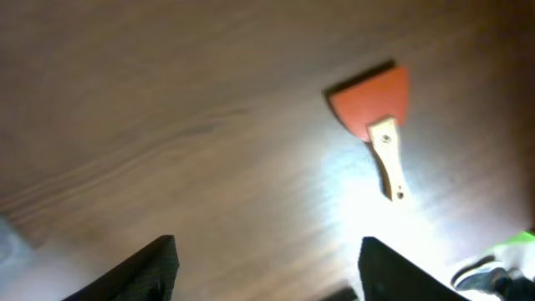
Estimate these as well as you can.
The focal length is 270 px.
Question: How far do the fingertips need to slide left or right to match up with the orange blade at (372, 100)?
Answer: Best guess: 127 mm to the right.

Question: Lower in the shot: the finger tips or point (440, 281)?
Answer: In the shot, point (440, 281) appears lower than the finger tips.

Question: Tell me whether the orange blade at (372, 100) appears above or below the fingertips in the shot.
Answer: The orange blade at (372, 100) appears above the fingertips in the shot.

